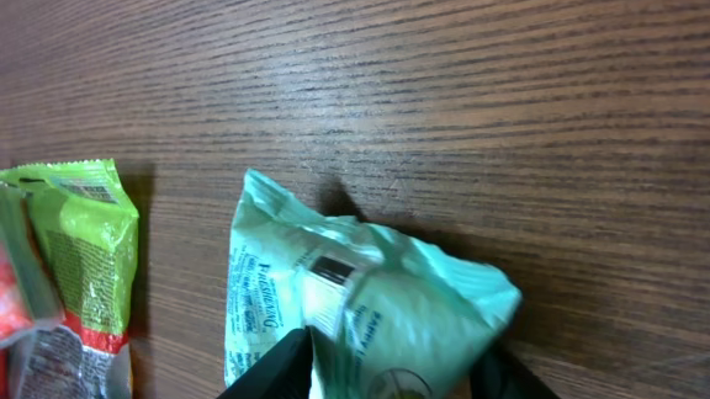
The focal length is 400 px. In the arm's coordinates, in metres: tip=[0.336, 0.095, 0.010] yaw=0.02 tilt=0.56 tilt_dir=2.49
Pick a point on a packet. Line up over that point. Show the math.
Packet: pixel (407, 308)
Where the gripper would land: (389, 348)
Gap right in the picture: about 0.007 m
Gap up in the picture: about 0.014 m
Picture right, in the arm's axes = (cos(yaw), sin(yaw)) = (cos(0.02), sin(0.02)) = (1.000, 0.020)
Picture up, in the arm's axes = (-sin(yaw), cos(yaw)) = (-0.020, 1.000)
Move = gap right * picture right + gap up * picture up = 0.007 * (1.000, 0.020) + 0.014 * (-0.020, 1.000) = (0.007, 0.014) m
New position = tip + move = (0.336, 0.095) + (0.007, 0.014) = (0.343, 0.109) m
Length of the move = sqrt(0.007^2 + 0.014^2) = 0.016 m
Lined up to begin with (within 0.02 m)? 0.016 < 0.02, so yes
